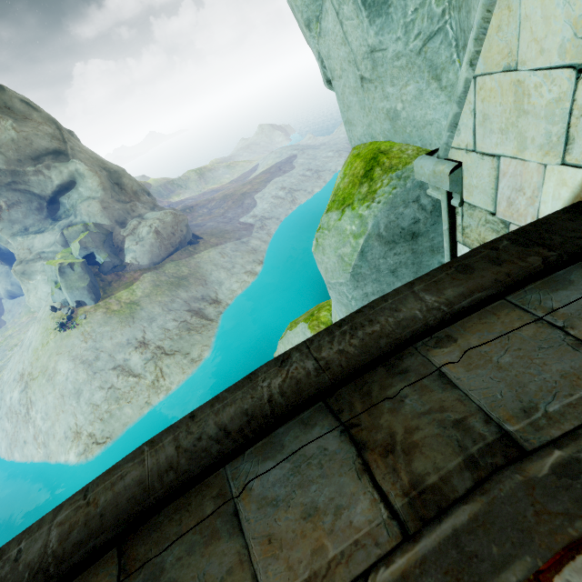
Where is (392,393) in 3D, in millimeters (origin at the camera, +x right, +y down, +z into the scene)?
(390, 393, 1118)

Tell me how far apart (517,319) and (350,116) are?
11.5 ft

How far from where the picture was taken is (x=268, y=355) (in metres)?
26.0

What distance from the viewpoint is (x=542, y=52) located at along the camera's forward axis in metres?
1.30

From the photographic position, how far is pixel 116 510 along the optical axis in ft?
3.52

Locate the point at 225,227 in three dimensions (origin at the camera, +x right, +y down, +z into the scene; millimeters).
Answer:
(-8914, -8545, 39344)

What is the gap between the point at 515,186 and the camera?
174cm

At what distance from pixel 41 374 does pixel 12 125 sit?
24542mm

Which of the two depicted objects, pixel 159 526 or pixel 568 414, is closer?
pixel 568 414

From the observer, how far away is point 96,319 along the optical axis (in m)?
25.8

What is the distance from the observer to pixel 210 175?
217 feet

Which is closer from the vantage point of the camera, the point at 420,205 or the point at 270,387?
the point at 270,387

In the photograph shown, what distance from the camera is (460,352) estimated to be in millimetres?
1144

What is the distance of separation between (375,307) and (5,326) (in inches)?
2360

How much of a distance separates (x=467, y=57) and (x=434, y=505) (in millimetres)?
2149

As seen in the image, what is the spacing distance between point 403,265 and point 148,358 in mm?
25770

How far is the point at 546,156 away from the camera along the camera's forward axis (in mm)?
1486

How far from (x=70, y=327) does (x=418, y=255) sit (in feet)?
98.9

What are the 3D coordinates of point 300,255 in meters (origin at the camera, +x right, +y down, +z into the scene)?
(1.16, -4.24, 35.22)

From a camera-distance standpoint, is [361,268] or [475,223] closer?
[475,223]

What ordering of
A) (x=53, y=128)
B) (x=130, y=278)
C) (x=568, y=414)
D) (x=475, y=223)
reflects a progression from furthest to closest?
1. (x=53, y=128)
2. (x=130, y=278)
3. (x=475, y=223)
4. (x=568, y=414)

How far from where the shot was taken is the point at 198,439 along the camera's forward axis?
3.86 ft

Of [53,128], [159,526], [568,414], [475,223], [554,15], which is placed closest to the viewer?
[568,414]
